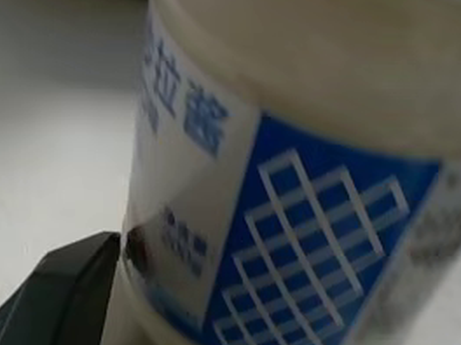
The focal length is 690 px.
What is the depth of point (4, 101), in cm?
16.4
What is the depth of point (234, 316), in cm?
10.1
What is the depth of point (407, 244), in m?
0.089
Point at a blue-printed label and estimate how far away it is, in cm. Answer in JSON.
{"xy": [292, 246], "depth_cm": 8.8}
